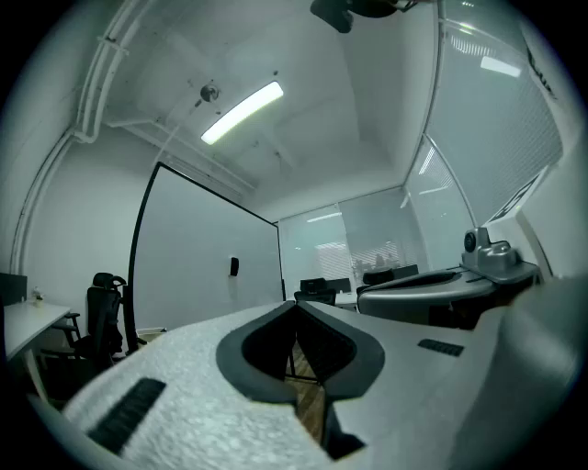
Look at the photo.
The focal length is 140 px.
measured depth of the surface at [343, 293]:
2.12m
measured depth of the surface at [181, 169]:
2.08m
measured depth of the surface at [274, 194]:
3.24m
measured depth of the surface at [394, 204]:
2.10m
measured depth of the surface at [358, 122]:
2.12m
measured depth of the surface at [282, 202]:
3.09m
